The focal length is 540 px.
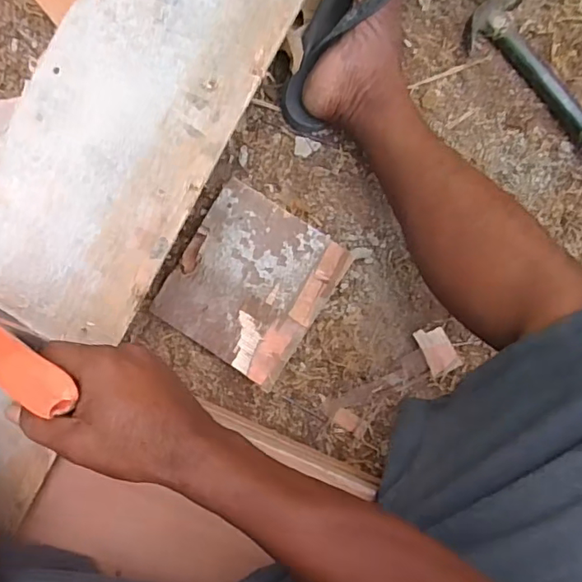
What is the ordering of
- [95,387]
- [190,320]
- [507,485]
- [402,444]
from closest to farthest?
[95,387]
[507,485]
[402,444]
[190,320]

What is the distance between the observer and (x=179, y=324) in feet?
2.157

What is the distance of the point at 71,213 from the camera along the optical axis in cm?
49.1

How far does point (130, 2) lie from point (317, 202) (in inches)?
12.18

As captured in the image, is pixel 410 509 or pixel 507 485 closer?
pixel 507 485

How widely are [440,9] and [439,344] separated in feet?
1.464

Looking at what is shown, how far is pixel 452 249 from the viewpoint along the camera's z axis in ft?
1.831

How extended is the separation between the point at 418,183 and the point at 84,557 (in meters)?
0.509

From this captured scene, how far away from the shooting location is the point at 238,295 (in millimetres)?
662

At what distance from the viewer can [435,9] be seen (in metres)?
0.749

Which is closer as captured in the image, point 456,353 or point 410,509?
point 410,509

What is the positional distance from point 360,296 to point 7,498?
0.457 m

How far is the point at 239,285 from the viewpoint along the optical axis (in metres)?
0.662

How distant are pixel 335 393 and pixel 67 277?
1.179 feet

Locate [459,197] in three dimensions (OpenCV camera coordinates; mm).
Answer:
(171, -94, 565)

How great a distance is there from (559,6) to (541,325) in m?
0.540

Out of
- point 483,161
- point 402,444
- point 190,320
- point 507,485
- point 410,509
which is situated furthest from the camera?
point 483,161

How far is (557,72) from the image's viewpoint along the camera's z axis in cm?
75.8

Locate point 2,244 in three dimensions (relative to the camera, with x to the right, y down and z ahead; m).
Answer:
(-0.262, -0.042, 0.482)

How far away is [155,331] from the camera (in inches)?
26.26

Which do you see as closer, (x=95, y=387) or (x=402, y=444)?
(x=95, y=387)

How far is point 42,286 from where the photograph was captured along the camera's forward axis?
485 mm

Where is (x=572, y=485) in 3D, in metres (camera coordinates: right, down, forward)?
(0.211, 0.147, 0.409)
